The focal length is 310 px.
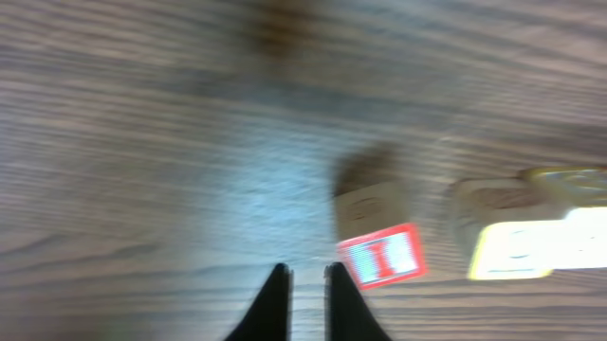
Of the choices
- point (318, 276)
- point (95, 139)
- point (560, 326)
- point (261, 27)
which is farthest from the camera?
point (560, 326)

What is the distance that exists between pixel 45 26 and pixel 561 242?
0.207 meters

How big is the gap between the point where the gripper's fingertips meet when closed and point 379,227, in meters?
0.039

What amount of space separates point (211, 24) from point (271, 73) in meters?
0.026

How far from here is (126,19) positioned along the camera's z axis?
0.107m

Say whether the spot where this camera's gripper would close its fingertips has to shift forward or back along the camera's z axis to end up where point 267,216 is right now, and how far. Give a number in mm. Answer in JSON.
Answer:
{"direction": "forward", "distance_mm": 54}

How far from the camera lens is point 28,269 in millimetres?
168

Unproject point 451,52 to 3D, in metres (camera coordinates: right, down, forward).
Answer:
(0.054, -0.044, 0.112)

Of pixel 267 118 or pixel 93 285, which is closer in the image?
pixel 267 118

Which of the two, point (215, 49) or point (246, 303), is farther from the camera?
point (246, 303)

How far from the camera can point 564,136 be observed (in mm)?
128

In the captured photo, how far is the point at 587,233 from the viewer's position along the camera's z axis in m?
0.115

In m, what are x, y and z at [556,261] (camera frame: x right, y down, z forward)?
(0.101, 0.036, 0.122)

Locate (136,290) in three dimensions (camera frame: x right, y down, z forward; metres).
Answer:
(-0.097, 0.069, 0.176)

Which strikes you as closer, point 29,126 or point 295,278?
point 29,126

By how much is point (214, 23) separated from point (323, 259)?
0.394ft

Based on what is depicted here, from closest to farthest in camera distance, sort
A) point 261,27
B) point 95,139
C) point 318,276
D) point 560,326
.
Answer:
point 261,27 < point 95,139 < point 318,276 < point 560,326

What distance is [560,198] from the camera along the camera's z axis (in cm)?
11.9

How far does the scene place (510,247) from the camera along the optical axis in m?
0.118

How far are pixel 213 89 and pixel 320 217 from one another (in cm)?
7.5

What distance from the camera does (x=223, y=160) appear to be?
0.134 m

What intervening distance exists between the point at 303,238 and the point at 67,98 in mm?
118

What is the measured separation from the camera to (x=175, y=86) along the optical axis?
0.119m

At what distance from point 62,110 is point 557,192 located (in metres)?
0.202

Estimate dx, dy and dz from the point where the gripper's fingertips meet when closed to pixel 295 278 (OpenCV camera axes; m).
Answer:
(-0.004, 0.026, 0.075)

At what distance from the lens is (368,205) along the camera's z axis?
0.434ft

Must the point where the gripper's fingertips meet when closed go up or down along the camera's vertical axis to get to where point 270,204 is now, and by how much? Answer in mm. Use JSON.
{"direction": "up", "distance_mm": 18}
